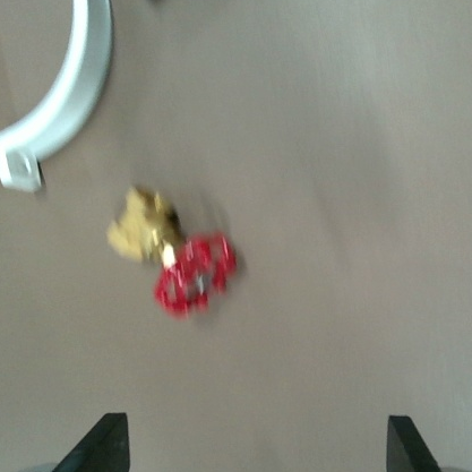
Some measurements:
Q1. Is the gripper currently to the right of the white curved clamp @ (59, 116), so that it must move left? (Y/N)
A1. Y

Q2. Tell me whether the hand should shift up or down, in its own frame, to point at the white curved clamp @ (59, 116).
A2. To aim directly at the white curved clamp @ (59, 116), the end effector must shift, in its own frame, up.

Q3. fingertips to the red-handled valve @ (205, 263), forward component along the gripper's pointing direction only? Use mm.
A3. About 70 mm along the axis.

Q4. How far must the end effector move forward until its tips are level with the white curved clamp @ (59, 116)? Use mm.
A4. Roughly 100 mm ahead of the tips.

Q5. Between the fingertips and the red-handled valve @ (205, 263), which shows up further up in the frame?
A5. The red-handled valve @ (205, 263) is further up in the frame.

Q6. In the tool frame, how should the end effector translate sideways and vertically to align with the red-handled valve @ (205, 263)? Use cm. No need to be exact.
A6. To center the red-handled valve @ (205, 263) on the tool axis, the gripper moves 3 cm left and 6 cm up.

